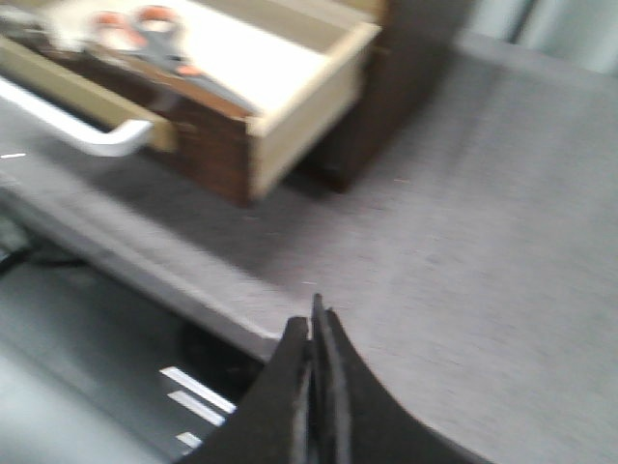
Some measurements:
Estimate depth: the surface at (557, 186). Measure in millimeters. 529 mm.
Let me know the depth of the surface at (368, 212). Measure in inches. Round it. 19 in.
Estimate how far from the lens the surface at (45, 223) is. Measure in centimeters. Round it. 48 cm.
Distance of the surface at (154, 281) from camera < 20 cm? No.
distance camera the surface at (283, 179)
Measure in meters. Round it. 0.50 m.
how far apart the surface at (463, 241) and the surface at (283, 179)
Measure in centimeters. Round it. 19 cm.
